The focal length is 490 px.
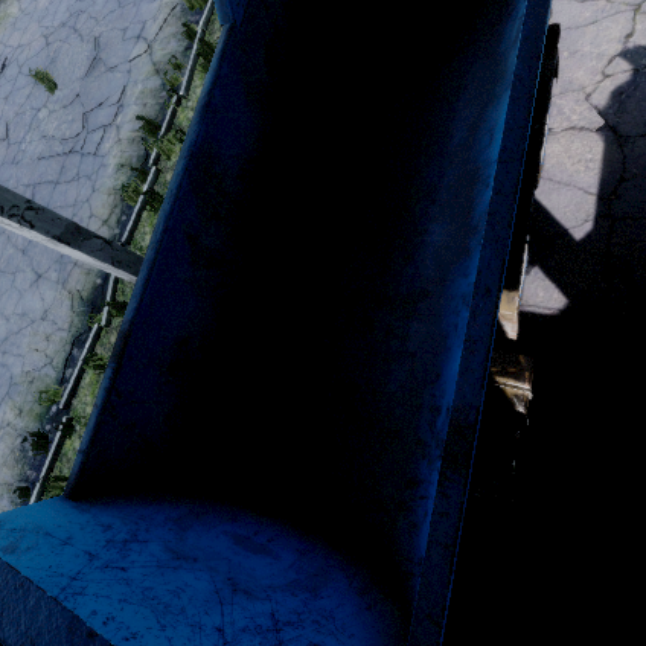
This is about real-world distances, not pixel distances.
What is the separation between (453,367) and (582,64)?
487 centimetres

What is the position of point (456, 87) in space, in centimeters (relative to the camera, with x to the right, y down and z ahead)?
(126, -228, 462)

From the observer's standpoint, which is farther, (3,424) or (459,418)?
(3,424)

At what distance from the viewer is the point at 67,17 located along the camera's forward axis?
10860 millimetres

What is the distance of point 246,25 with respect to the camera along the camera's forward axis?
4.44m

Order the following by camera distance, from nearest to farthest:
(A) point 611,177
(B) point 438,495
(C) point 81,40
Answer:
(B) point 438,495 → (A) point 611,177 → (C) point 81,40

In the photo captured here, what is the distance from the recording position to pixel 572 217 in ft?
19.0

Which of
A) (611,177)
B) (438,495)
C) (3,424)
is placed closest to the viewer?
(438,495)

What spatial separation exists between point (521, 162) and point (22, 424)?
866 cm

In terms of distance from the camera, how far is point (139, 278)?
3.99m

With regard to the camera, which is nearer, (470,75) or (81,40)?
(470,75)

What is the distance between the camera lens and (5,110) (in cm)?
1089

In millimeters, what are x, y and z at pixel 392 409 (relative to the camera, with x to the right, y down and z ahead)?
(542, 672, 4197)

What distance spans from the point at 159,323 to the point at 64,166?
7428 mm

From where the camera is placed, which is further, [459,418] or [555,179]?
[555,179]

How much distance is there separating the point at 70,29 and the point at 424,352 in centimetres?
1217

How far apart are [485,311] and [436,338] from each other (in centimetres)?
105

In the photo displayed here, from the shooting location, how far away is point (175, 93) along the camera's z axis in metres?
8.59

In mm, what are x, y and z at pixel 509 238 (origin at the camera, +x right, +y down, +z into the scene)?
(1091, -524, 3004)

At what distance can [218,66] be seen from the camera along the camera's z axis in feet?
13.9

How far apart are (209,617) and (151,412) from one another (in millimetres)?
1836

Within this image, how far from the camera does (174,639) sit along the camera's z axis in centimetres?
261

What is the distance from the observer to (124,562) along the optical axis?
3127 millimetres
